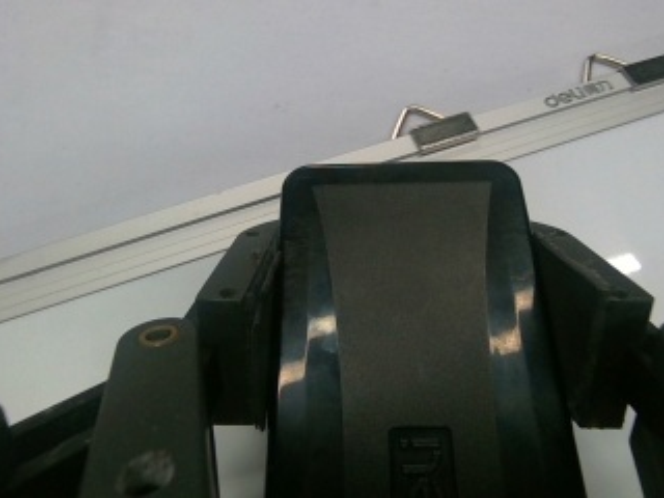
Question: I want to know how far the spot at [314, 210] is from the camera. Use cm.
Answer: 8.6cm

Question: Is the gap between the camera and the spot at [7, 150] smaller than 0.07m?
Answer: nope

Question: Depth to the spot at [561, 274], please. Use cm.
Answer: 7.6cm

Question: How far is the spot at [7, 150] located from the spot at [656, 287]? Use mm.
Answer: 199mm

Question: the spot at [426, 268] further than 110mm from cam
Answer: nope

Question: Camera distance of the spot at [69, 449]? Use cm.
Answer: 6.3cm

